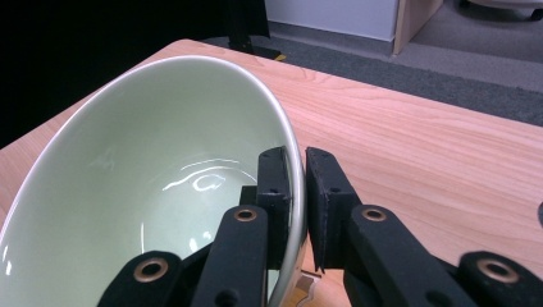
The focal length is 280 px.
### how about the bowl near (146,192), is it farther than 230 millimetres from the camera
no

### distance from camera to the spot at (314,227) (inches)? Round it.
Roughly 3 inches.

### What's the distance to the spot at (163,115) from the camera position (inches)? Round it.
The spot at (163,115) sits about 7 inches away.

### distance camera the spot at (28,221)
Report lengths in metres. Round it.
Maybe 0.13 metres.

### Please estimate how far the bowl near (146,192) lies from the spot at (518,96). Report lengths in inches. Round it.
That's roughly 52 inches.

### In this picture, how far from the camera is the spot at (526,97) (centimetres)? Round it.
It's 101 centimetres away.

